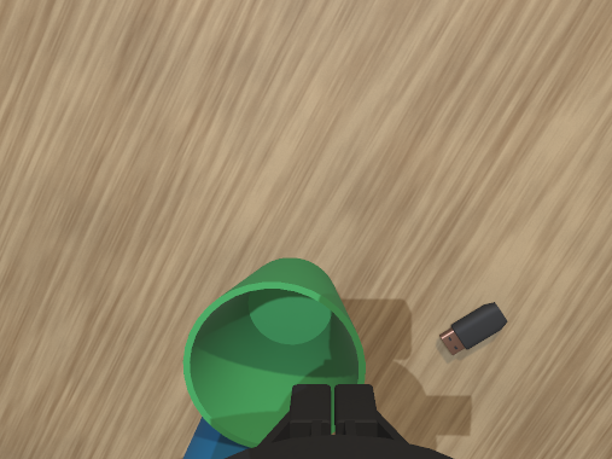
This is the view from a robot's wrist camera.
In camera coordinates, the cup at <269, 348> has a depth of 29.9 cm.
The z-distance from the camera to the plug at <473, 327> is 29.1 cm.
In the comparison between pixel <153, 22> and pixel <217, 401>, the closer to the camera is pixel <217, 401>.
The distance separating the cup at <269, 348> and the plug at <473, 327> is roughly 12.0 cm.
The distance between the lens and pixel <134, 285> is 31.0 cm.
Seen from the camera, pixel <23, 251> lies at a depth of 30.9 cm.
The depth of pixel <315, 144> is 28.5 cm.
